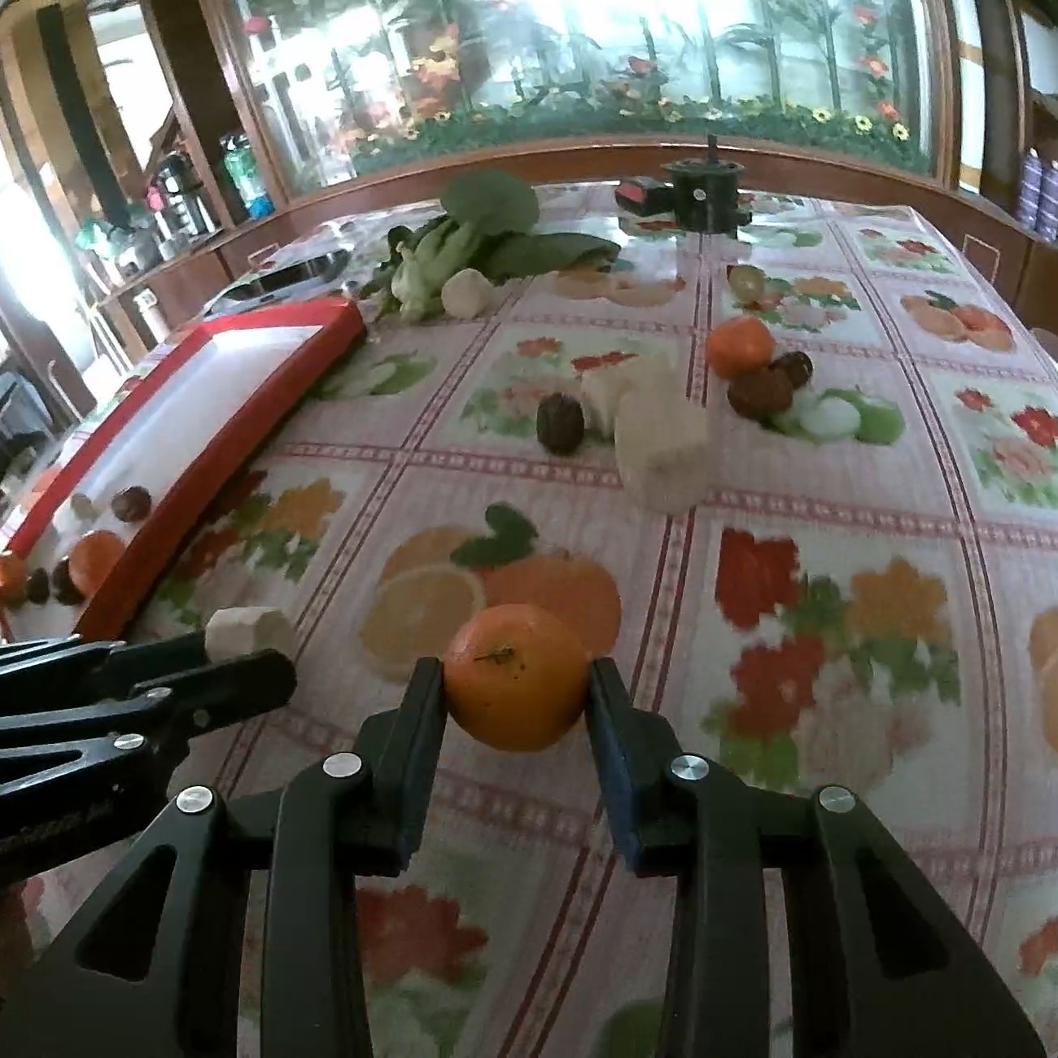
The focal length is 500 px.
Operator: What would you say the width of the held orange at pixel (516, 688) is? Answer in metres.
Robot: 0.034 m.
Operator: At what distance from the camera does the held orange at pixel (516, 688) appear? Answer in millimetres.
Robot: 103 mm.
